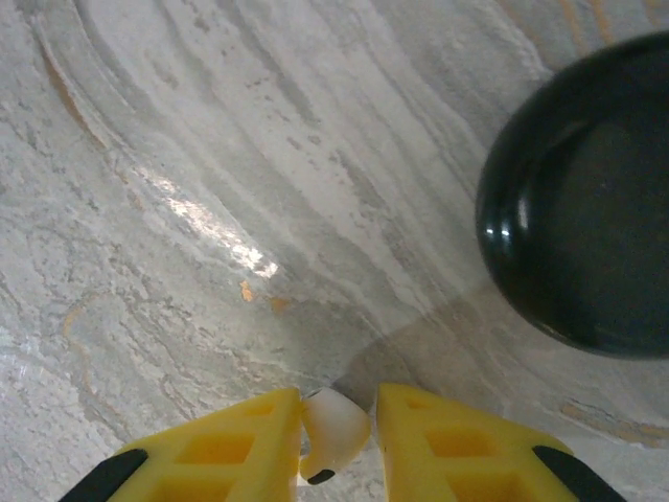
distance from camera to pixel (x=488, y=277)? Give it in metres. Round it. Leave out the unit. 0.08
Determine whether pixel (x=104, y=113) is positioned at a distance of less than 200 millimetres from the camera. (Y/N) Y
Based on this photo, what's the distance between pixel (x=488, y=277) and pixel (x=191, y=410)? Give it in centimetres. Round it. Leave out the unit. 8
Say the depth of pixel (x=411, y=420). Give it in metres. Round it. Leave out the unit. 0.07
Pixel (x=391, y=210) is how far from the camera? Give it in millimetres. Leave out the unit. 81
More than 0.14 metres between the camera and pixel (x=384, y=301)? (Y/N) N
